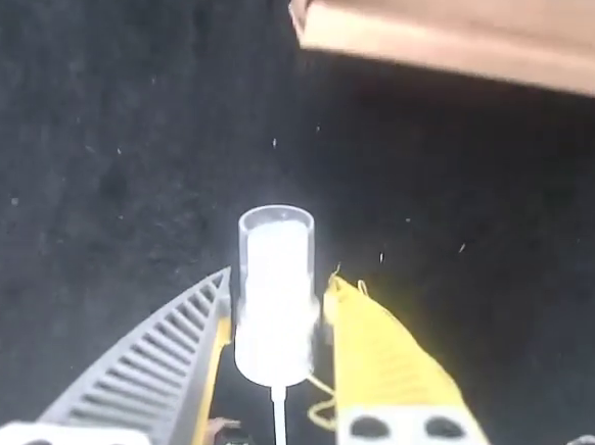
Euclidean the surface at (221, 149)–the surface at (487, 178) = 92 mm
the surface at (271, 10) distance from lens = 136 mm
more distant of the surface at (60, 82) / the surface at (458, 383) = the surface at (458, 383)
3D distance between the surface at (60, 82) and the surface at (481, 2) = 129 mm
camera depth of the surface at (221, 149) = 153 mm
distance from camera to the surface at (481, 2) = 139 mm
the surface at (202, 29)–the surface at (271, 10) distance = 21 mm
